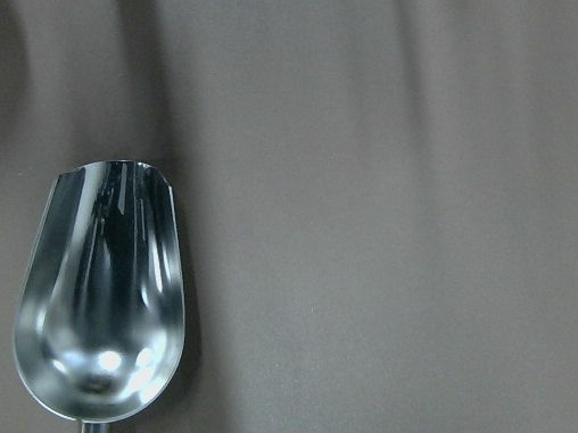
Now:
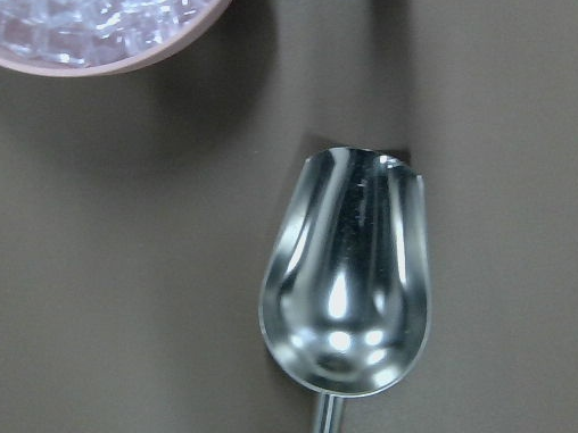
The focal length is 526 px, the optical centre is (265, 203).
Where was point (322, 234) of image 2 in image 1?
[77, 254]
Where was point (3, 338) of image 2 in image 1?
out of view
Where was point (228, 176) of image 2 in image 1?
out of view
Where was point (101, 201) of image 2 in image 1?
out of view
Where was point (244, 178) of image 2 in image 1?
[9, 201]
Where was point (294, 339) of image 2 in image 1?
[52, 366]
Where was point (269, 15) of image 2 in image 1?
[13, 28]
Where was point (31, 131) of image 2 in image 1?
out of view
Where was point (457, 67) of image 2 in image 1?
[212, 67]
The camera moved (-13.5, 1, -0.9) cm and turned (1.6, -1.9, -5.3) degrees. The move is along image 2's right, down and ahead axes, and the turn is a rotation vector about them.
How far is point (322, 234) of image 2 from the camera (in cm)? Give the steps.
Match in image 1: (77, 254)
Lens distortion: small
Without the rotation = (77, 254) rotated by (-1.6, 1.9, 5.3) degrees = (91, 252)
Shift in x = 91 - 322 = -231 px
Pixels from centre = 91 - 265 = -174 px
Depth = (focal length · move right - pixels from centre · move ahead) / shift = (526 · (-13.5) - (-174) · (-0.9)) / (-231) = (-7101 - 156.6) / (-231) = -7257.6 / (-231) = 31.4 cm
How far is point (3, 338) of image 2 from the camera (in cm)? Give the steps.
Match in image 1: out of view, so can't triangulate
Depth ≈ 36.1 cm
